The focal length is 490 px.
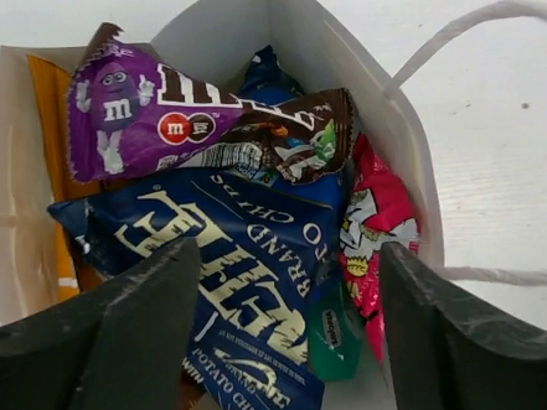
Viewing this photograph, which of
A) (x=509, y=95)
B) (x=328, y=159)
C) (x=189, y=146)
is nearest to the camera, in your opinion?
(x=189, y=146)

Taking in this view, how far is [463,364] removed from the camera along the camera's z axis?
70mm

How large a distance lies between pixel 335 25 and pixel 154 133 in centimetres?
8.6

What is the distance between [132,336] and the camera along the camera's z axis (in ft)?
0.323

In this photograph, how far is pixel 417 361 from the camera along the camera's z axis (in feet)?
0.323

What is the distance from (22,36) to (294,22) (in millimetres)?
360

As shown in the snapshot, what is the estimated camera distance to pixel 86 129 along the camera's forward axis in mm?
166

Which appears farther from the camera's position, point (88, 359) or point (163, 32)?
point (163, 32)

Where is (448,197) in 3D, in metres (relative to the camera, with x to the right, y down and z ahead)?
(0.162, -0.007, 0.443)

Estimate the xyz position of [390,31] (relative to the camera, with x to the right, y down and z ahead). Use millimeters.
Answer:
(112, -167, 457)

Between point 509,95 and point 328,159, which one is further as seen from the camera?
point 509,95

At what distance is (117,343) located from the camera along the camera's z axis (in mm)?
91

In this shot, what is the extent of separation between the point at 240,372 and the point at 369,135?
12.2 centimetres

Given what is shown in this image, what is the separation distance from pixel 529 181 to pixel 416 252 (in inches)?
12.10

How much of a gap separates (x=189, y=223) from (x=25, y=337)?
110mm

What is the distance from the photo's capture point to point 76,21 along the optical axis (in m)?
0.468

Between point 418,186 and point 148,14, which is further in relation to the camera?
point 148,14

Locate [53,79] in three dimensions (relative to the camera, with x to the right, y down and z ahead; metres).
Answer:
(-0.086, -0.049, 0.195)

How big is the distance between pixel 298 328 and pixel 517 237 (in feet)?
1.026

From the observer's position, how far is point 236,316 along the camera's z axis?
0.210 metres

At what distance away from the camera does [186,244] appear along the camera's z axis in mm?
143

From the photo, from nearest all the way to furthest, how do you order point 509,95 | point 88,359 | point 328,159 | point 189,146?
point 88,359 → point 189,146 → point 328,159 → point 509,95

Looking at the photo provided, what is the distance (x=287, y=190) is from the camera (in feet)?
0.710
